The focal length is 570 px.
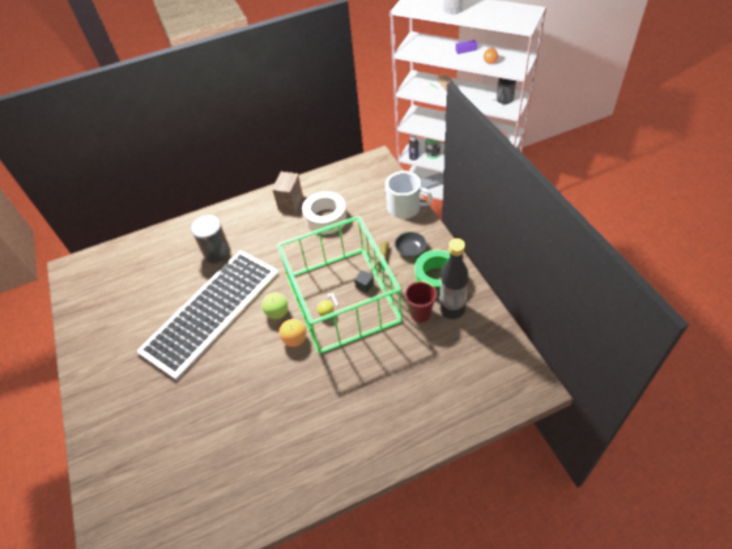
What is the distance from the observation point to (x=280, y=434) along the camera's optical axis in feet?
3.903

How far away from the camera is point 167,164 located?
5.728ft

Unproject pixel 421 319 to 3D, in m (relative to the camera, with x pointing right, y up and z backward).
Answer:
(0.129, -0.104, -1.318)

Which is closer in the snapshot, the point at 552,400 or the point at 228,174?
the point at 552,400

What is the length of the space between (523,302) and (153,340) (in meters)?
1.056

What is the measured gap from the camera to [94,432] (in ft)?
4.028

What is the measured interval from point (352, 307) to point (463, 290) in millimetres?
248

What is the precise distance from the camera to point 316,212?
1.583 meters

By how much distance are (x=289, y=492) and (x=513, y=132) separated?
185.8 cm

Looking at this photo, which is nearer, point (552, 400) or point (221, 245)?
point (552, 400)

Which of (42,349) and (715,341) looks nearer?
(715,341)

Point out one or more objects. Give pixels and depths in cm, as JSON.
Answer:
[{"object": "keyboard", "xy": [207, 314], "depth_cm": 137.6}, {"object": "block", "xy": [288, 192], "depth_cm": 153.0}, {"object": "bottle", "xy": [454, 282], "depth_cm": 122.2}]

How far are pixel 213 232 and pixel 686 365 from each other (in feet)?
5.812

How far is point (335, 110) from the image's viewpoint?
6.082ft

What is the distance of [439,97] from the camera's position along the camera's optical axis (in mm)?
2348

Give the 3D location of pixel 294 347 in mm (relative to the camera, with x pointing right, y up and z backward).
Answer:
(-164, -167, -1319)

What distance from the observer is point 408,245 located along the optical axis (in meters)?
1.478

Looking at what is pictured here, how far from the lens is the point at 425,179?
278.4 centimetres
